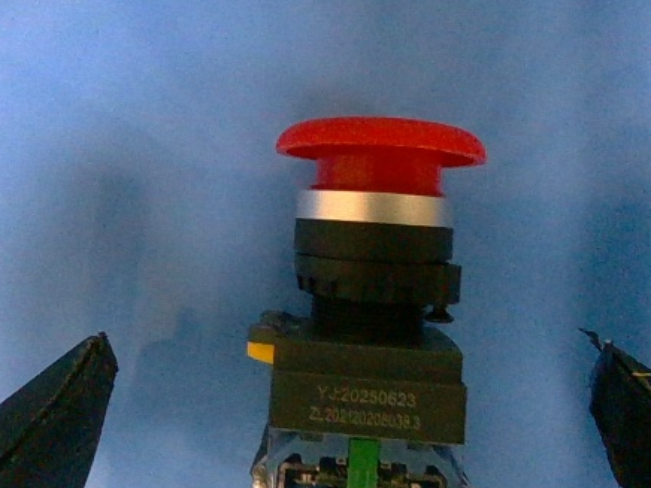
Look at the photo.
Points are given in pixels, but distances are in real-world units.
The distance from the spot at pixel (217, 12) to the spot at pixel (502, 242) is 8cm.
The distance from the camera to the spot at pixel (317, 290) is 10cm.
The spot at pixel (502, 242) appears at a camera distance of 13cm.
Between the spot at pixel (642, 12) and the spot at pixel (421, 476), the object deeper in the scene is the spot at pixel (642, 12).
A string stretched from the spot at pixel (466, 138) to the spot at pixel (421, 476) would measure 5cm.
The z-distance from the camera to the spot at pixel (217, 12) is 13cm.
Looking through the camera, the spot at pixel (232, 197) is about 13cm away.
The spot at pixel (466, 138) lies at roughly 10cm from the camera.
